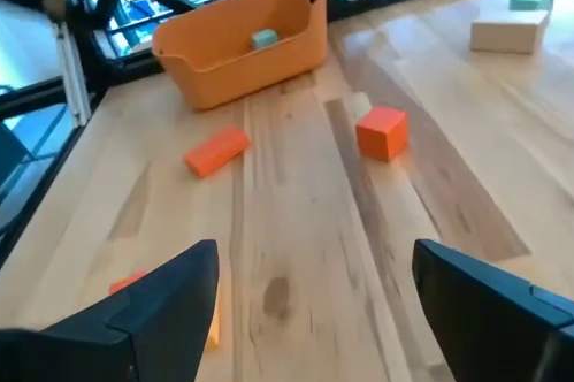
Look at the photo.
How wide does the orange-tan cube located at (383, 124) measure? Answer in cm. Roughly is fine. Spell it out.
Answer: Four centimetres
What is the distance between the orange-tan cube located at (383, 124) and the orange bin located at (209, 79), measured point to point? Answer in cm. Roughly is fine. Spell it out.
Answer: Twenty-one centimetres
Tell me the distance from the camera to the orange-tan cube located at (383, 124). Answer in cm. Roughly is fine. Spell it out.
Answer: Twenty-nine centimetres
